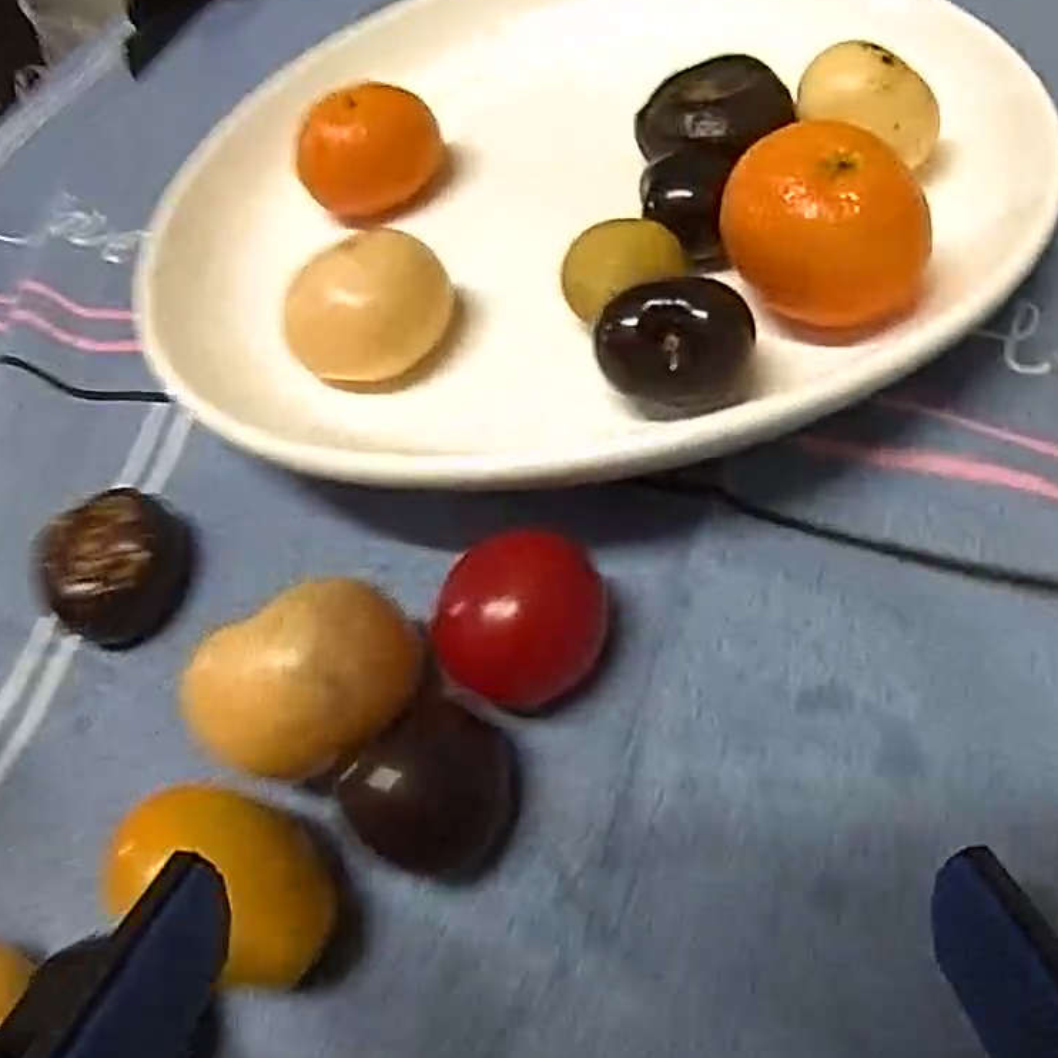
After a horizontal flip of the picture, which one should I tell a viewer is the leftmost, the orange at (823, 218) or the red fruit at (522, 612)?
the orange

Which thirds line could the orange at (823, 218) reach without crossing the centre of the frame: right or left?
right

